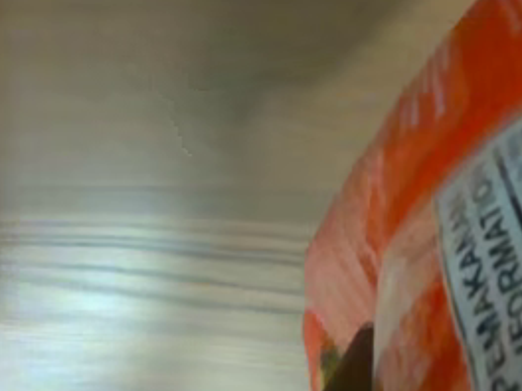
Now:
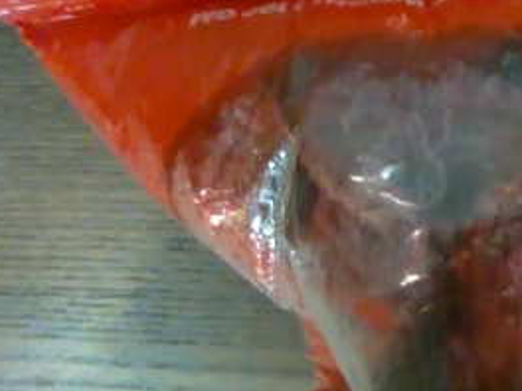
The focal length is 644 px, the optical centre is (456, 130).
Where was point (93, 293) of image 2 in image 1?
[263, 193]
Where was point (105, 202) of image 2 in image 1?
[271, 134]
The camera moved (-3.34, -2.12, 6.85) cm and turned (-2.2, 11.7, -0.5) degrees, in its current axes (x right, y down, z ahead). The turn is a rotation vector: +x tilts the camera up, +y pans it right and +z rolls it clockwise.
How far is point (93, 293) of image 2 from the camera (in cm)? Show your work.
Same point in image 1: (263, 193)
Lens distortion: small
Corrected for the turn = (263, 193) rotated by (2.2, -11.7, 0.5) degrees = (108, 170)
Parallax in y = 170 - 293 = -123 px
Pixels from centre = 170 - 130 = 40 px
Depth = (focal length * move down - pixels from centre * move ahead) / parallax = (644 * (-2.12) - 40 * 6.85) / (-123) = (-1365.28 - 274) / (-123) = -1639.28 / (-123) = 13.3 cm
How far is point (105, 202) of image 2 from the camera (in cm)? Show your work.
Same point in image 1: (271, 134)
Lens distortion: small
Corrected for the turn = (271, 134) rotated by (2.2, -11.7, 0.5) degrees = (117, 106)
Parallax in y = 106 - 202 = -96 px
Pixels from centre = 106 - 130 = -24 px
Depth = (focal length * move down - pixels from centre * move ahead) / parallax = (644 * (-2.12) - (-24) * 6.85) / (-96) = (-1365.28 - (-164.4)) / (-96) = -1200.88 / (-96) = 12.5 cm
